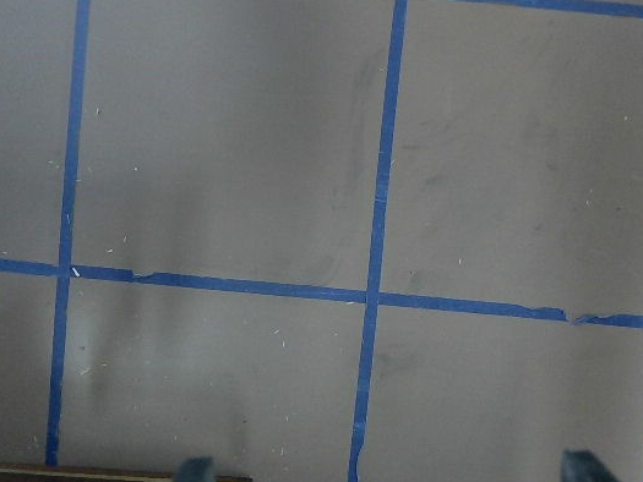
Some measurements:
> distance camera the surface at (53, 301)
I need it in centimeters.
45.6 centimeters
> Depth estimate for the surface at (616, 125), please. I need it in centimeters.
43.5 centimeters
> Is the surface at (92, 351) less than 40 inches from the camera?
Yes
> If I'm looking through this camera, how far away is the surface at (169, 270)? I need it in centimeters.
45.1 centimeters
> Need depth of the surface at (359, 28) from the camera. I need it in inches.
17.3 inches
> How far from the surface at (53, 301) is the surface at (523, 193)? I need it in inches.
14.9 inches
